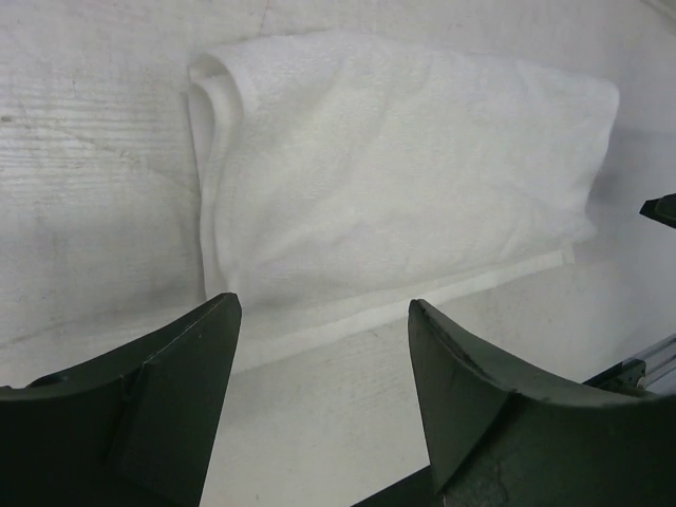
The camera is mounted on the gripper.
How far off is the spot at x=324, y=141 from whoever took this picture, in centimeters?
24.4 cm from the camera.

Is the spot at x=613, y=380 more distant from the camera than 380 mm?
yes

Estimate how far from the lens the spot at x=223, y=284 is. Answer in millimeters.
It's roughly 225 mm from the lens.

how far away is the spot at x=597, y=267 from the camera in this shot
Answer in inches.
The depth is 18.9 in.

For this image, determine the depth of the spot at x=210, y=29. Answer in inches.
About 8.5 in.

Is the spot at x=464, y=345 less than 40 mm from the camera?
no

